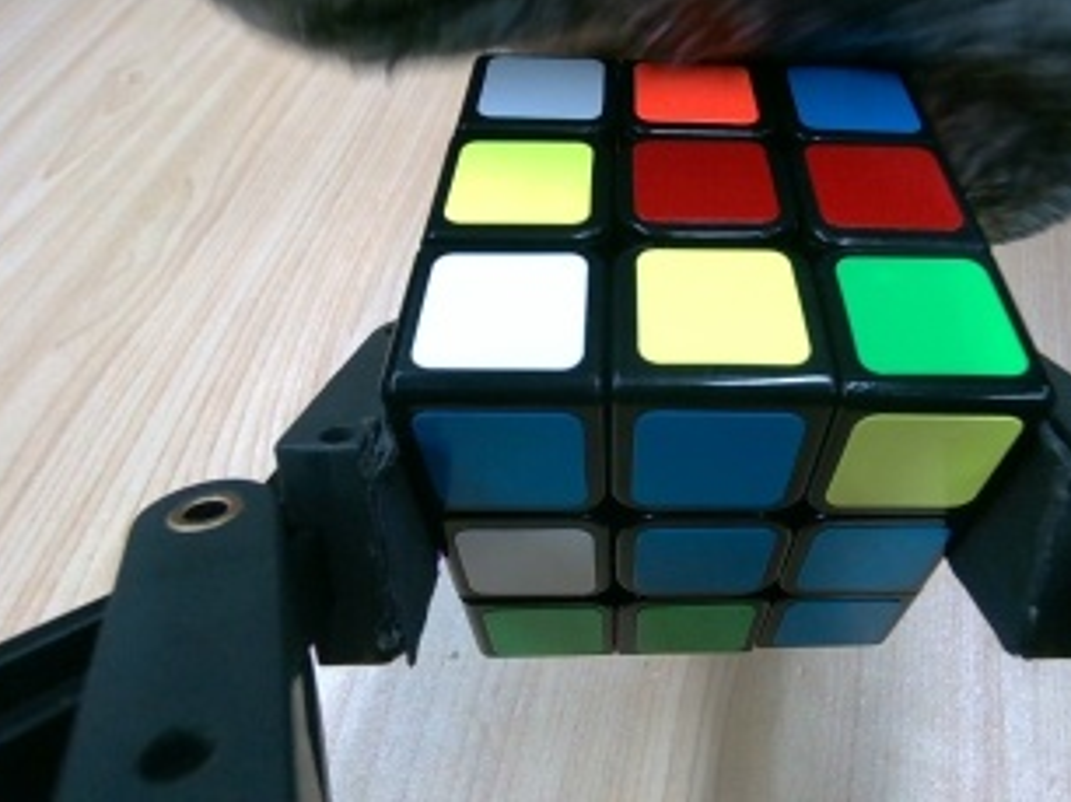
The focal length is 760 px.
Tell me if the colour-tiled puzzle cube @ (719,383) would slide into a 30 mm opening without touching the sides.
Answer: No
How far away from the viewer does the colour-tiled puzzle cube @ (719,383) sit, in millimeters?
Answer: Around 72 mm
